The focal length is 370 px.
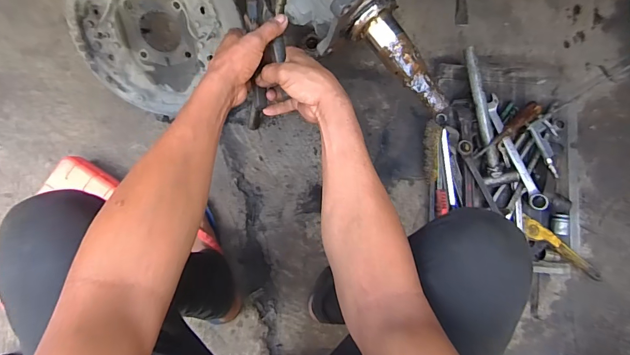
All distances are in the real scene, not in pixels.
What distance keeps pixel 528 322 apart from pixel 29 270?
891mm

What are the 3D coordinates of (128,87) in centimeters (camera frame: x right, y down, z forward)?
(-38.8, -18.8, 77.5)

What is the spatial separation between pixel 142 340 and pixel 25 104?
81.6cm

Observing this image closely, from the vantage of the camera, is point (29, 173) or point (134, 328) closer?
point (134, 328)

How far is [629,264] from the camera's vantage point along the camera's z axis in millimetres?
836

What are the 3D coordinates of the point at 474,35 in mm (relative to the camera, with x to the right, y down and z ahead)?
(384, -341, 873)

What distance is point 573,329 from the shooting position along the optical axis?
81.1cm

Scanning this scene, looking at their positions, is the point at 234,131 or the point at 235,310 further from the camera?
the point at 234,131

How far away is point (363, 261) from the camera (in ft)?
1.284

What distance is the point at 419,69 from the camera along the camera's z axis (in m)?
0.431

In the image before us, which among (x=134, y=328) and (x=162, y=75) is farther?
(x=162, y=75)

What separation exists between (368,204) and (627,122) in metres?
0.807

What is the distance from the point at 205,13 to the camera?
688mm

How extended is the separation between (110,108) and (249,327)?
1.893ft

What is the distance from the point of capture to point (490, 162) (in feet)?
2.619

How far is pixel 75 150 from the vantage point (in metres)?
0.832

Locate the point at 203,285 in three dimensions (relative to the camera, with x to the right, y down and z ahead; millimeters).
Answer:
(-195, 188, 663)

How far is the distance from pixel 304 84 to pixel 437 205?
1.574ft

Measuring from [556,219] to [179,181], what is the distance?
2.627ft

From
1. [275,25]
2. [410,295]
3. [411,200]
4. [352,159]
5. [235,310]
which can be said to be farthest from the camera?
[411,200]

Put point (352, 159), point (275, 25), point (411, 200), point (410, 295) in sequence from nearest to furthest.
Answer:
point (410, 295), point (352, 159), point (275, 25), point (411, 200)

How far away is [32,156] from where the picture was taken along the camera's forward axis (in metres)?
0.830

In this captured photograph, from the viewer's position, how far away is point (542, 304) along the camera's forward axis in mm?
814
